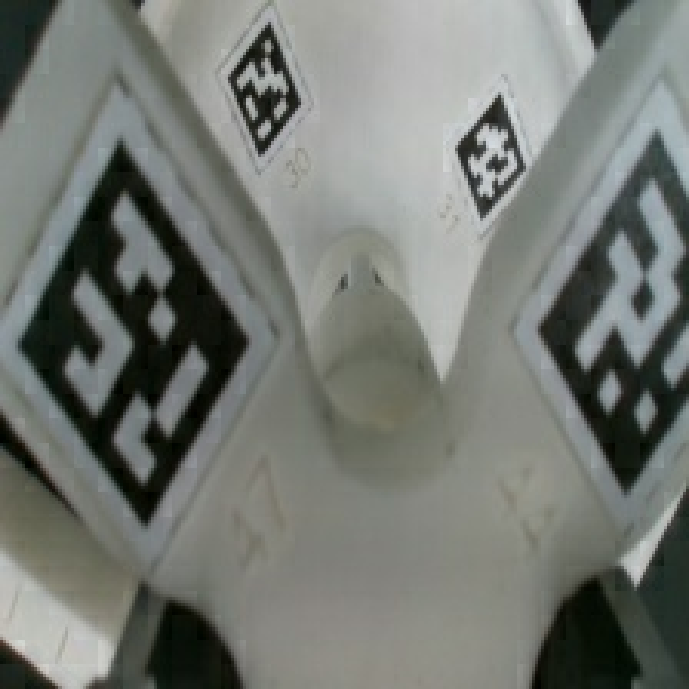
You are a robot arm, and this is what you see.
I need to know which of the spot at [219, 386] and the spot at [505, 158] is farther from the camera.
The spot at [505, 158]
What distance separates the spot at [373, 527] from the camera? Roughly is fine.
Roughly 7 cm
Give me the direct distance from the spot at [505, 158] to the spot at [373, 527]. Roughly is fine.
Roughly 15 cm
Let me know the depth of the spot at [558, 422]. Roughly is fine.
Roughly 6 cm
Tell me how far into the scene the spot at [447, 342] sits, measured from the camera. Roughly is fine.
Roughly 20 cm
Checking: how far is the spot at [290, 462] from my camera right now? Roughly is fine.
Roughly 6 cm
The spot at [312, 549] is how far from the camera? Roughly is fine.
Roughly 7 cm
